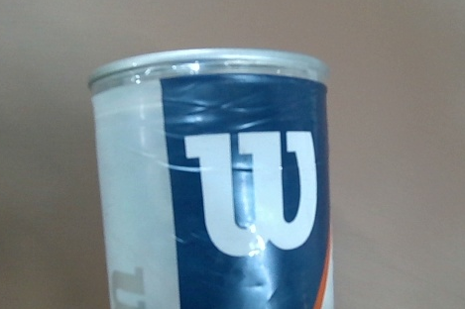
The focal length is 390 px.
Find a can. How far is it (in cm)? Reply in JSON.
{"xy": [211, 136], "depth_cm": 10.2}
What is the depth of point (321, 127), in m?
0.117
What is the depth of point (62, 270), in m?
0.229
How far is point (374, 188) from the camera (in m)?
0.254
